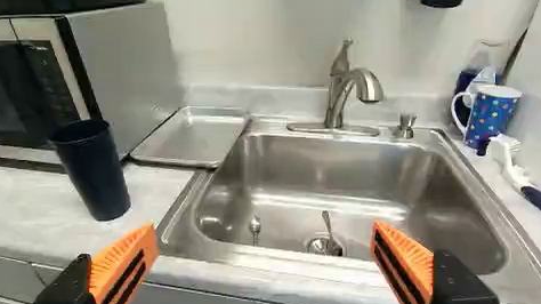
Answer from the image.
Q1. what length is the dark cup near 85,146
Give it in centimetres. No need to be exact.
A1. At its longest, the dark cup near 85,146 measures roughly 18 centimetres.

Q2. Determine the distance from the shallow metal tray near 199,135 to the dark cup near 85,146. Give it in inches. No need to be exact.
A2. The distance of the shallow metal tray near 199,135 from the dark cup near 85,146 is about 15 inches.

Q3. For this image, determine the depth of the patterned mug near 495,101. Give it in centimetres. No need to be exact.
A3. Measured from the camera, the patterned mug near 495,101 is 61 centimetres away.

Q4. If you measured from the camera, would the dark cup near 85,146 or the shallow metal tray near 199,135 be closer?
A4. Between the dark cup near 85,146 and the shallow metal tray near 199,135, the lens is nearest to the dark cup.

